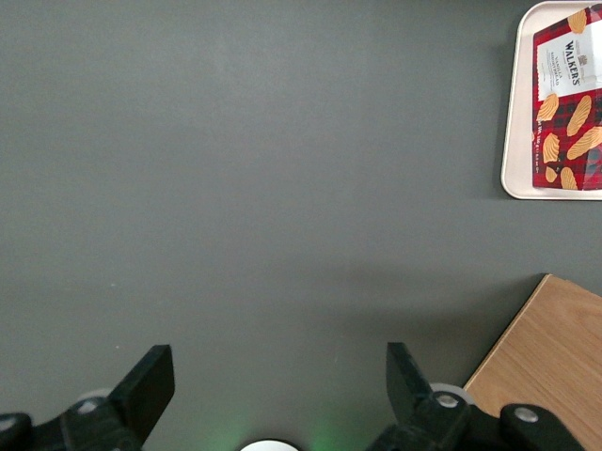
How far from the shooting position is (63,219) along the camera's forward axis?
0.583 metres

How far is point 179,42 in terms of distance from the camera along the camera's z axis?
52.3 centimetres

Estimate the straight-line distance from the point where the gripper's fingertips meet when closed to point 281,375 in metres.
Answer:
0.503

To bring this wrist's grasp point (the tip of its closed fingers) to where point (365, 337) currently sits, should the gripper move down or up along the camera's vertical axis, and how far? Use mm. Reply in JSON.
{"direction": "down", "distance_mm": 126}

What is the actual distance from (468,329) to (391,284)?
5.93 inches

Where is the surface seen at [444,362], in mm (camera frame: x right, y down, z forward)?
(236, 221, 608)

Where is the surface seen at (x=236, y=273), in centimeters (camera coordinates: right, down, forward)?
(-10.9, 7.0, 59.1)

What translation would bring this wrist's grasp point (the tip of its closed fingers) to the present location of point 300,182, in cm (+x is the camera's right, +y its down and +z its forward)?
(0.7, -12.5, 39.4)

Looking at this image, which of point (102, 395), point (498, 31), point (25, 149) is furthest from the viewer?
point (25, 149)

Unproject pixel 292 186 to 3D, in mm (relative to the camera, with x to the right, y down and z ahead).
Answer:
(-18, -67, 559)

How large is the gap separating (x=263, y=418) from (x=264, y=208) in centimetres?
37.6

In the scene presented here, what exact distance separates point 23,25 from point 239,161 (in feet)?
1.184

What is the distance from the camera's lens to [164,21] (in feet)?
1.700

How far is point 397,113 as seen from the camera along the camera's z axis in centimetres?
53.2

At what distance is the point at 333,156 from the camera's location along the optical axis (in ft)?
1.796

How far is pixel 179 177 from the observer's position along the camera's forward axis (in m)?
0.562

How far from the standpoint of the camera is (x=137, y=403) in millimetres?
117

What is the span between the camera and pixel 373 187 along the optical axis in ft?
1.820

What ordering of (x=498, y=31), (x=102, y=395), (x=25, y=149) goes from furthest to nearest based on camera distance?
1. (x=25, y=149)
2. (x=498, y=31)
3. (x=102, y=395)

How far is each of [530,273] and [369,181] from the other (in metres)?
0.296

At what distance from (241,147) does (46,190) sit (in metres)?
0.321

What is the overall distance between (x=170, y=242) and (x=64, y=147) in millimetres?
216

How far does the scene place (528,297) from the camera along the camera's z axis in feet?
1.904

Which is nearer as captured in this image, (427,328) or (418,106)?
(418,106)

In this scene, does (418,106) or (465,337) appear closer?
(418,106)

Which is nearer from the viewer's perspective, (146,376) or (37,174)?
(146,376)

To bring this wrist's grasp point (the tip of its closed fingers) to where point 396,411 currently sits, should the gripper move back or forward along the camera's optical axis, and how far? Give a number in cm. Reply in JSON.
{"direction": "back", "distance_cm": 3.1}
